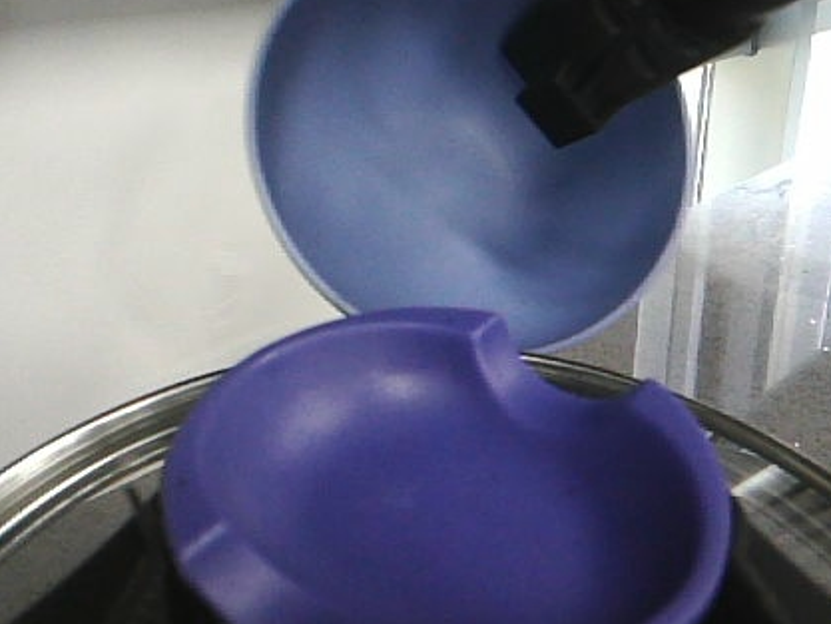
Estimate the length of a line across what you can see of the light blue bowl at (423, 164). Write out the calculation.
Real size ≈ 14.5 cm
Edges: (251, 81), (686, 174)
Size in pixels = √((686 - 251)² + (174 - 81)²) = 445 px
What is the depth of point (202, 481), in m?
0.098
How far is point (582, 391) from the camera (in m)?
0.190
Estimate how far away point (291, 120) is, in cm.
32.8
